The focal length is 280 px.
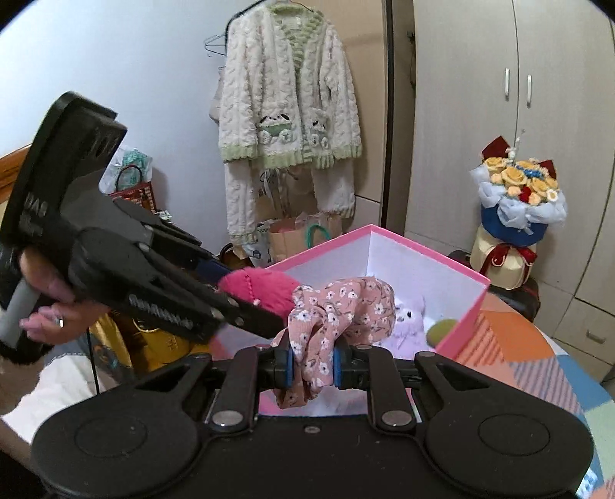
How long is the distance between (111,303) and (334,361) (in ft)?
0.336

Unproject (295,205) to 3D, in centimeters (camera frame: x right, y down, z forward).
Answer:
(-8.2, -35.7, 154.1)

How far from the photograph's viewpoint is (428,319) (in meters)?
0.395

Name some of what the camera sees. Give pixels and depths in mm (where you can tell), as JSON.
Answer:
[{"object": "pom-pom", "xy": [261, 293], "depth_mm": 200}, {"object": "cardigan", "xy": [288, 107], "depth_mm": 859}, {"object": "floral pink scrunchie", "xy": [338, 311]}, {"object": "patchwork-covered table", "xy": [538, 357], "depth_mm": 326}]

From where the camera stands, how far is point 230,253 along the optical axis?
1692 mm

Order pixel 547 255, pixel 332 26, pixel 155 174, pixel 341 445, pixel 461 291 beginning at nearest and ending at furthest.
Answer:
pixel 341 445, pixel 461 291, pixel 547 255, pixel 332 26, pixel 155 174

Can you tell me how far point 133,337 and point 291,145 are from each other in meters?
1.090

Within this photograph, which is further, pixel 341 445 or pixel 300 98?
pixel 300 98

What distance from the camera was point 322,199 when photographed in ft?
4.133

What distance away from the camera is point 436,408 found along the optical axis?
0.204 ft

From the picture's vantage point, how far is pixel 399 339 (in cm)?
33.2

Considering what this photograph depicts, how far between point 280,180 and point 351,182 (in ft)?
1.554

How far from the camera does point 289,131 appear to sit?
901 mm

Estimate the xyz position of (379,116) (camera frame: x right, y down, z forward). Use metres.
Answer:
(0.275, -0.624, 1.011)

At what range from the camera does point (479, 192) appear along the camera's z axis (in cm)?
57.5

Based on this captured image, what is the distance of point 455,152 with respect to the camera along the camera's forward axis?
2.579 feet

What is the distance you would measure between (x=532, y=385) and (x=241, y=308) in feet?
1.282

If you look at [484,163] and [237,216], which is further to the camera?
[237,216]
